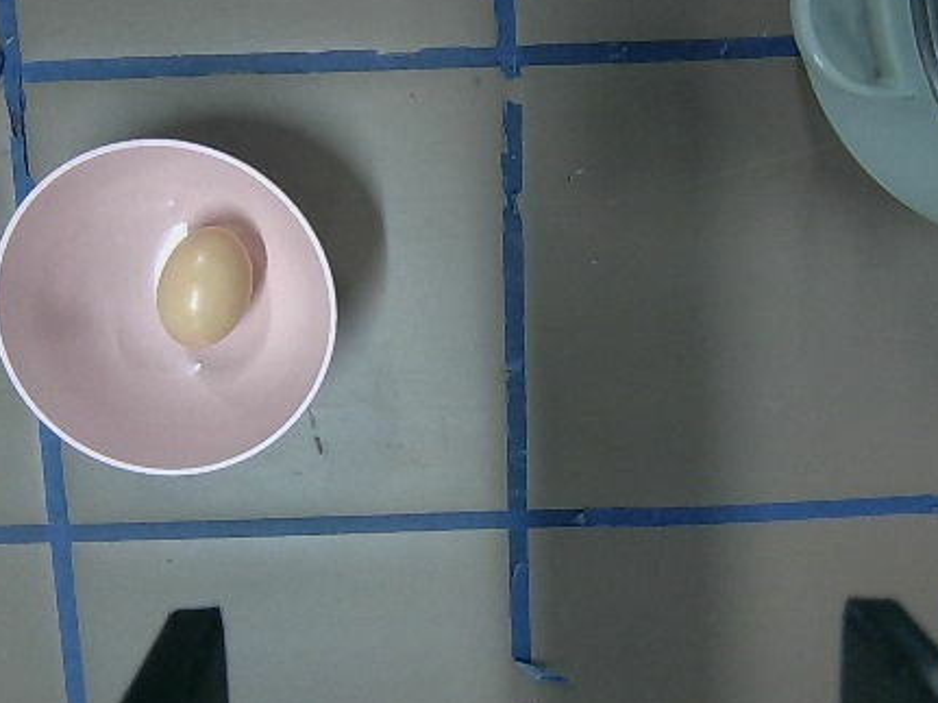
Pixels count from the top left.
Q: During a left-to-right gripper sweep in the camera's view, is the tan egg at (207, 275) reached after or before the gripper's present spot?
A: before
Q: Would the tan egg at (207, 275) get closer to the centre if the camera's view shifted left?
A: yes
